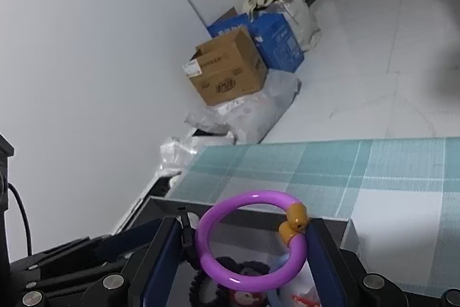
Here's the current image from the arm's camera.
Length of the straight line joining the plastic bag at 249,116 and the box at 225,69?
About 202 millimetres.
Looking at this photo, what's the depth of the plastic bag at 249,116?
About 1033 millimetres.
Quick one: is the box at 225,69 under 400 millimetres wide?
Yes.
How far back from the lens is the box at 225,69?
About 1057 millimetres.
